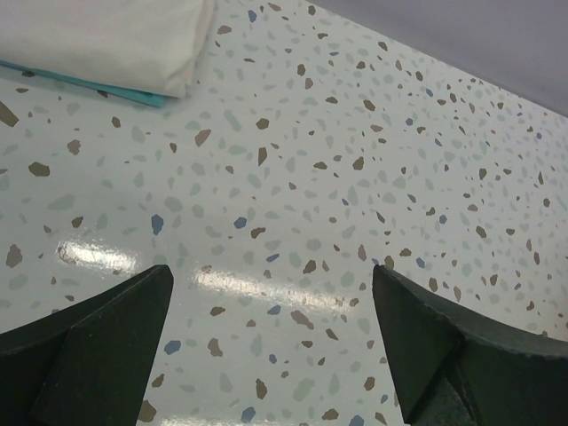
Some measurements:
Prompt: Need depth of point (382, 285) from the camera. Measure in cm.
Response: Around 13.3 cm.

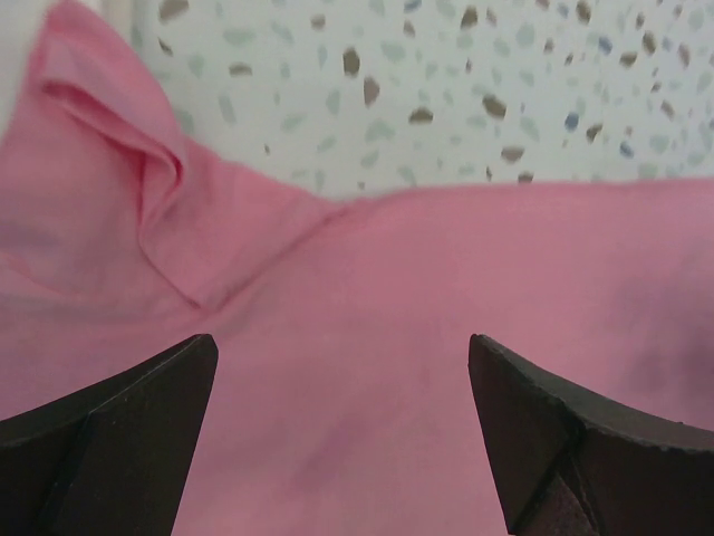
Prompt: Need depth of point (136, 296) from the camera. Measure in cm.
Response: Around 24.7 cm.

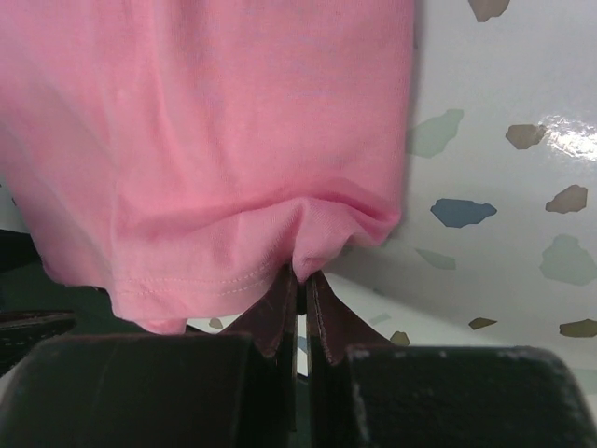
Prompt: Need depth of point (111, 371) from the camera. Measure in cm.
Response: Around 3.2 cm.

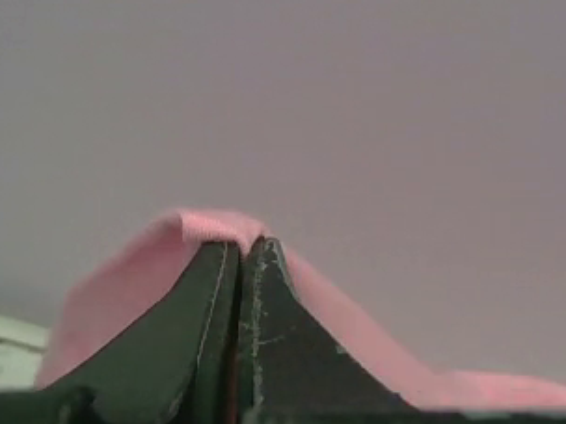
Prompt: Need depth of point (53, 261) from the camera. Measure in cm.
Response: Around 61.9 cm.

